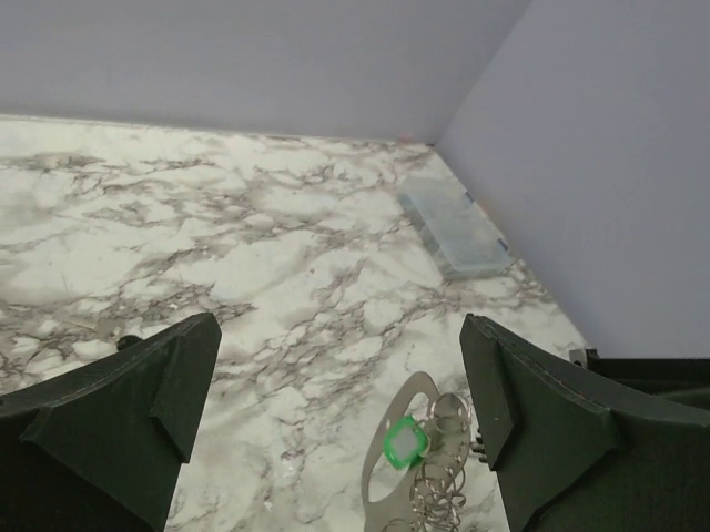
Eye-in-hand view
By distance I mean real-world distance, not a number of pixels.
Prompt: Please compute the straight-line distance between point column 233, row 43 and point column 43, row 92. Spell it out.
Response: Twenty-five centimetres.

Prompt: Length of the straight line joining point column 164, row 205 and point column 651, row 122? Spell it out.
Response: Seventy-three centimetres.

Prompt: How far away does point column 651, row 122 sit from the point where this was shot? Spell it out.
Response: Sixty-seven centimetres.

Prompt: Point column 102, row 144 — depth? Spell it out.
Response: Fifty-six centimetres.

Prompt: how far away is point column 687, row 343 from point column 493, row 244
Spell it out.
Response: Thirty-three centimetres.

